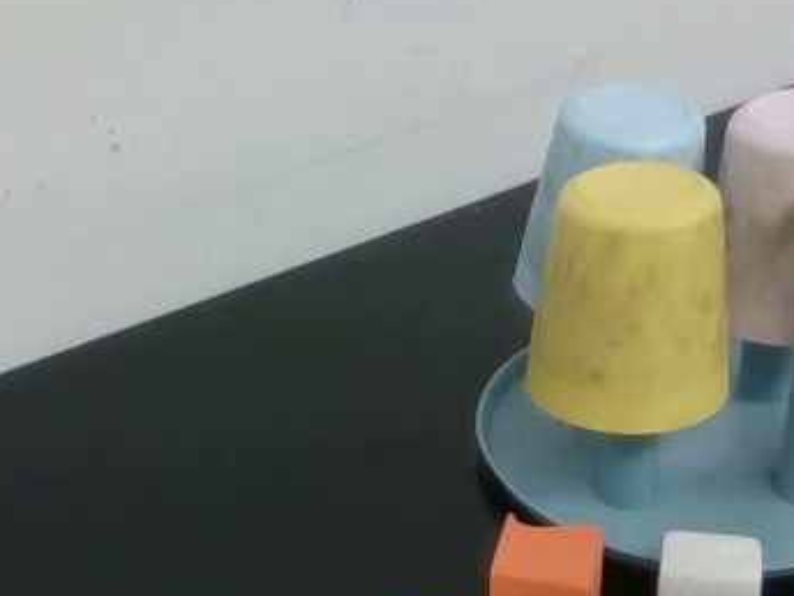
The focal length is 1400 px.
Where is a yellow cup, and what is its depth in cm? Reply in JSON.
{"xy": [626, 359], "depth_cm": 56.2}
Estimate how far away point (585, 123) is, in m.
0.590
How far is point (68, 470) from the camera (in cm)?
68.6
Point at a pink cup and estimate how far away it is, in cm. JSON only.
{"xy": [790, 137], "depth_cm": 58.2}
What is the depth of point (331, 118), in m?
0.800
